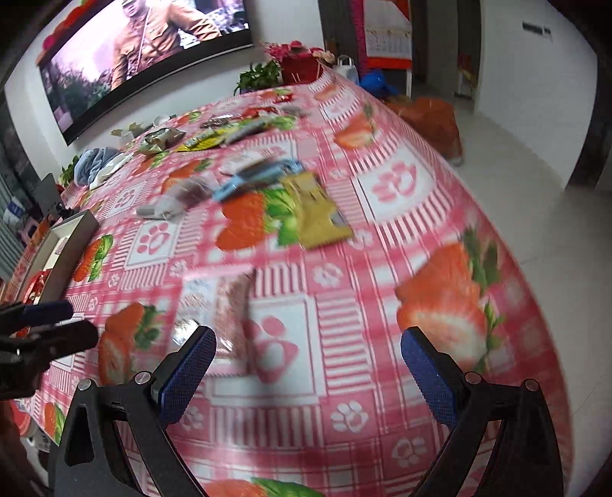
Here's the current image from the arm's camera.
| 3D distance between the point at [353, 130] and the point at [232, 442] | 33.9 centimeters. |
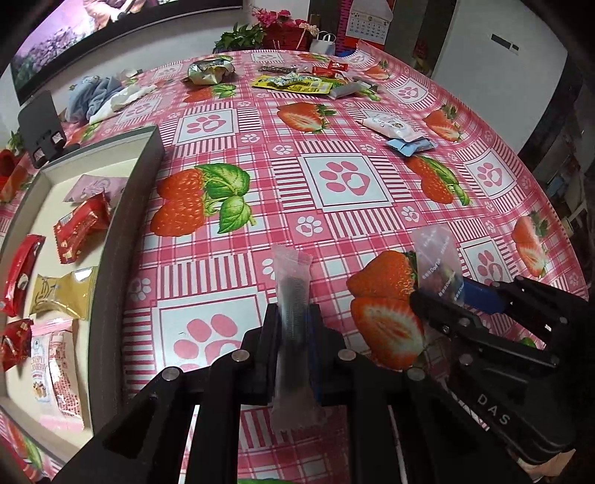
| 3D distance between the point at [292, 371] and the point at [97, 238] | 18.0 centimeters. |
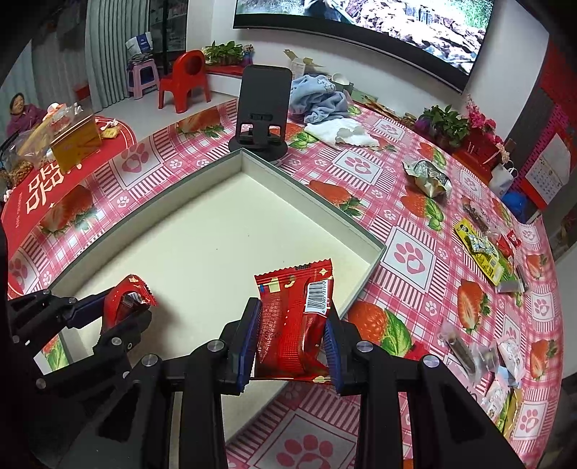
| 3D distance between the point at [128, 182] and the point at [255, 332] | 27.5 centimeters. |
